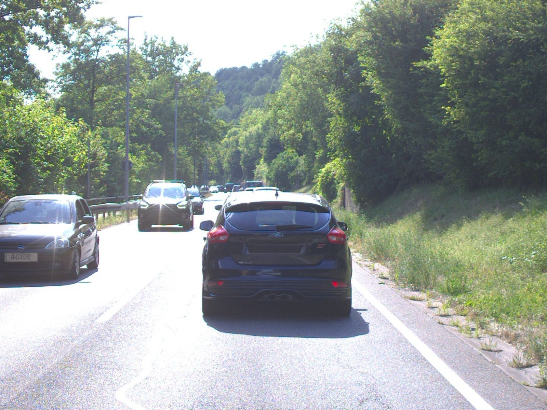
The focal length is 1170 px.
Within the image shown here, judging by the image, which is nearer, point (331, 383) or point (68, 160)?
point (331, 383)

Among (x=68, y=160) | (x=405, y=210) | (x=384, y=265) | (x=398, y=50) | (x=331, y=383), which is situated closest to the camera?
(x=331, y=383)

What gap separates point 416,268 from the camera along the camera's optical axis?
19.5 m

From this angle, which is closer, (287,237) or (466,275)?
(287,237)

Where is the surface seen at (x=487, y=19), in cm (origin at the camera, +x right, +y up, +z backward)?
(515, 444, -2822)

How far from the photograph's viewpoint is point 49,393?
8567 millimetres

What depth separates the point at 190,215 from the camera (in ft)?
141

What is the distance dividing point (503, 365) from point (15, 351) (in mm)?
4457

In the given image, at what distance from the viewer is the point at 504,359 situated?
1073 centimetres

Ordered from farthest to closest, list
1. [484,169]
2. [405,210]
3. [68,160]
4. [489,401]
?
[68,160] → [405,210] → [484,169] → [489,401]

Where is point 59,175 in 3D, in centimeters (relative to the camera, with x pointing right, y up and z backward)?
(-911, 126, -4991)

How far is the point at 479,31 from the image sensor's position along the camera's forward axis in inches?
1122

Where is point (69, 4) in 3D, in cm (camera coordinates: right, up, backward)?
(-681, 664, -3897)

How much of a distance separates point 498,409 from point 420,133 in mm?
34985

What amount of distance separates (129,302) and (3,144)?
1128 inches

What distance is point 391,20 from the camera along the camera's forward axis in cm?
3625

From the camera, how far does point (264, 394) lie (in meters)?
8.62

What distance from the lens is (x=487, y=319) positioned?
13.3 meters

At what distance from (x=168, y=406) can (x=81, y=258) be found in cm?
1363

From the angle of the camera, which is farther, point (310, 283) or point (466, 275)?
point (466, 275)

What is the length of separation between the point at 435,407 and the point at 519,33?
1969 cm

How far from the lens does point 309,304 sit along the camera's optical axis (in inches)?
527

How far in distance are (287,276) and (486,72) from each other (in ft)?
56.0
